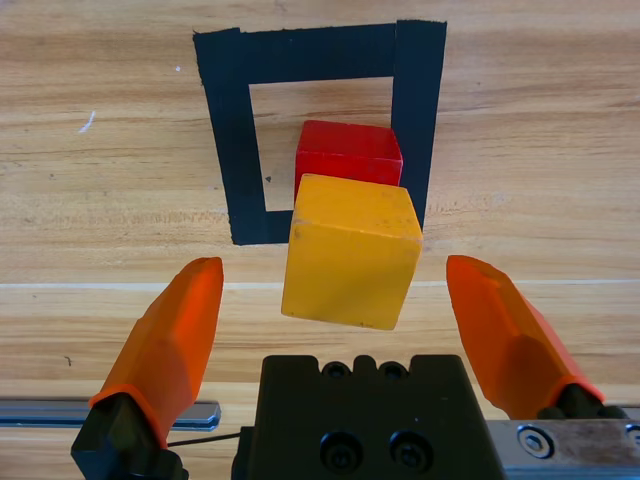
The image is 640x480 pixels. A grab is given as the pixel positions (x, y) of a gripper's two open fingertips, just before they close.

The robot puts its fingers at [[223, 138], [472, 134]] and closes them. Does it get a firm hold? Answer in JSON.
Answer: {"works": false, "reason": "slips"}

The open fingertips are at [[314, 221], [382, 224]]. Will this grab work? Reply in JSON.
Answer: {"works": false, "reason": "too_narrow"}

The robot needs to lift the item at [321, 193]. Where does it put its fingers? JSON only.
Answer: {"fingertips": [[263, 217], [432, 229]]}

